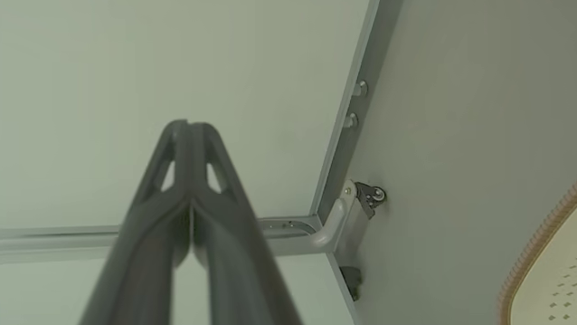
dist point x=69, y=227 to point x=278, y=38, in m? Roughly 0.682 meters.
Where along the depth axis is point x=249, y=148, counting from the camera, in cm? Roughly 102.9 centimeters.
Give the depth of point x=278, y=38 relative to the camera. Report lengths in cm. Roughly 86.3 centimeters.
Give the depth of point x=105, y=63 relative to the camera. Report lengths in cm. Roughly 79.0 centimeters.
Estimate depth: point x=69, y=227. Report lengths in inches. Roughly 40.9 inches.
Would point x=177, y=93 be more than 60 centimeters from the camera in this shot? Yes.
